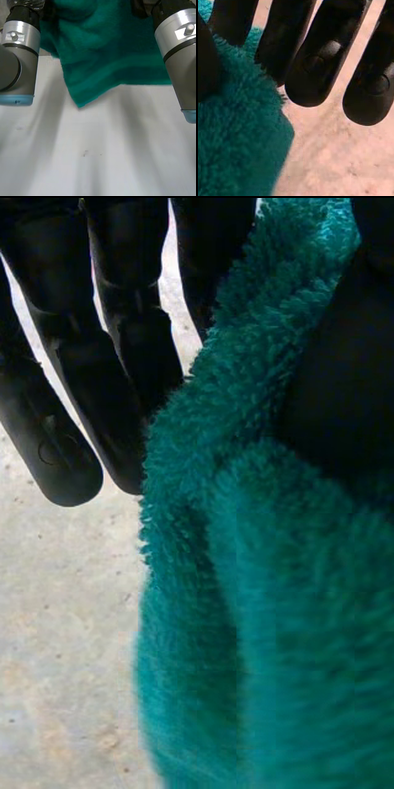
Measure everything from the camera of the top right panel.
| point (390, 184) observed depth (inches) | 25.5 |
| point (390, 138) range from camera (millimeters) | 693 |
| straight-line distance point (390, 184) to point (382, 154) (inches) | 2.2 |
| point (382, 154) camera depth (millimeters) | 677 |
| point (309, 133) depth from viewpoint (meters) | 0.697 |
